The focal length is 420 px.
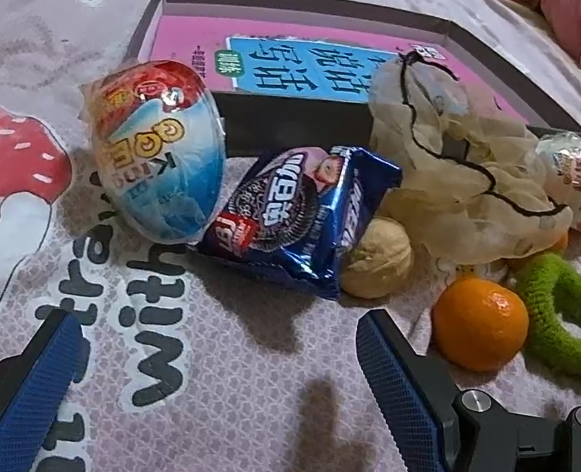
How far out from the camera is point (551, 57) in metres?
0.477

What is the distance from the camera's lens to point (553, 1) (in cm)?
65.3

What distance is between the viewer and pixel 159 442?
0.376 feet

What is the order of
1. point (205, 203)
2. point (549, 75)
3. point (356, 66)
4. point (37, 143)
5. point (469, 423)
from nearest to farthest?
point (469, 423), point (205, 203), point (37, 143), point (356, 66), point (549, 75)

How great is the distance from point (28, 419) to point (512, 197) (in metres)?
0.185

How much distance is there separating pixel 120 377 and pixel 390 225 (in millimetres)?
116

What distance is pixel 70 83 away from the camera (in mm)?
240

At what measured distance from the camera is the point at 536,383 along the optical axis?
0.485 feet

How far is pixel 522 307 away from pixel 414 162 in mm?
72

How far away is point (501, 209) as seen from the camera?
155 mm

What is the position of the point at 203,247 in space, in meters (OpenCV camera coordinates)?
(-0.033, 0.005, 0.160)

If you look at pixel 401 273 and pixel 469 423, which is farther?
pixel 401 273

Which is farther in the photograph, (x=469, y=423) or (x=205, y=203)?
(x=205, y=203)

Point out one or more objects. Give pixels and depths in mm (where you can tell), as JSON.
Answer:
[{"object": "blue biscuit packet", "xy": [298, 219], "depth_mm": 145}, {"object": "green knitted ring", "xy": [572, 315]}, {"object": "walnut", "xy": [377, 257], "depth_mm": 162}, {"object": "beige mesh scrunchie", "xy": [449, 171]}, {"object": "shallow dark box", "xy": [301, 1], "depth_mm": 360}, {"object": "blue egg-shaped snack pack", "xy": [154, 151], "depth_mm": 135}]

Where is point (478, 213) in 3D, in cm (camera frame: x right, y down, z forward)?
(7.6, -0.8, 15.8)

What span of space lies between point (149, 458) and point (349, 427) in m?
0.064

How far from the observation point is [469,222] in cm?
15.7

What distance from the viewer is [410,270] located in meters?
0.176
